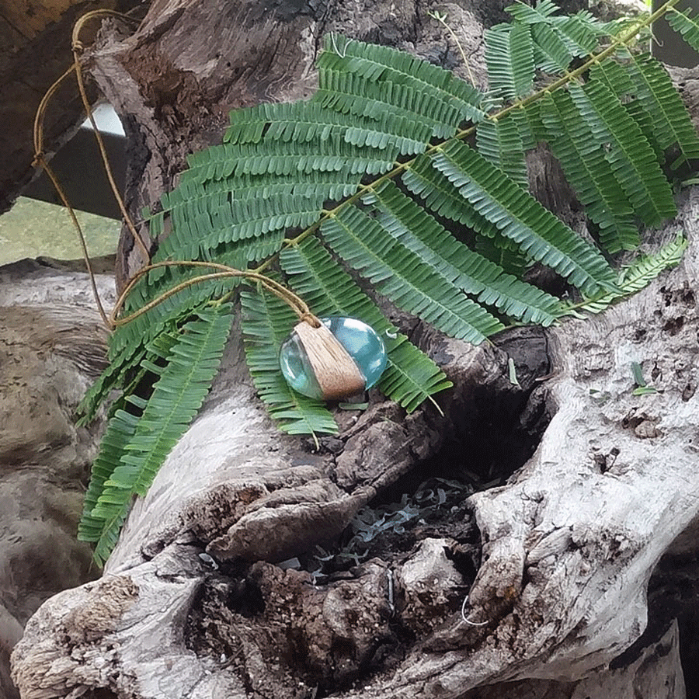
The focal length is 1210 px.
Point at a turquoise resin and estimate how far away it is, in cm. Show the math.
Location: (349, 340)
Endpoints: (281, 369), (383, 342)
Apparent size = √((383 − 281)² + (369 − 342)²) = 106 px
True size ≈ 3.9 cm
Distance from the camera = focal length × true size / apparent size = 1210 × 3.9 / 106 = 44.5 cm
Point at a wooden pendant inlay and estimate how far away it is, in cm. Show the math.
Location: (330, 362)
Endpoints: (301, 321), (352, 394)
Apparent size = √((352 − 301)² + (394 − 321)²) = 89 px
True size ≈ 3.2 cm
Distance from the camera = focal length × true size / apparent size = 1210 × 3.2 / 89 = 43.5 cm
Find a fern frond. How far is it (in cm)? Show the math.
Location: (164, 416)
Endpoints: (96, 554), (224, 304)
Apparent size = √((224 − 96)² + (554 − 304)²) = 281 px
True size ≈ 10.6 cm
Distance from the camera = focal length × true size / apparent size = 1210 × 10.6 / 281 = 45.6 cm
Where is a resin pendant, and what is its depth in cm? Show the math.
Location: (332, 358)
Endpoints: (279, 363), (385, 353)
Apparent size = √((385 − 279)² + (363 − 353)²) = 106 px
True size ≈ 3.9 cm
Distance from the camera = focal length × true size / apparent size = 1210 × 3.9 / 106 = 44.5 cm
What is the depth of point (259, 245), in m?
0.483
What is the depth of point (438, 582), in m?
0.385
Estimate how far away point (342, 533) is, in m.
0.417
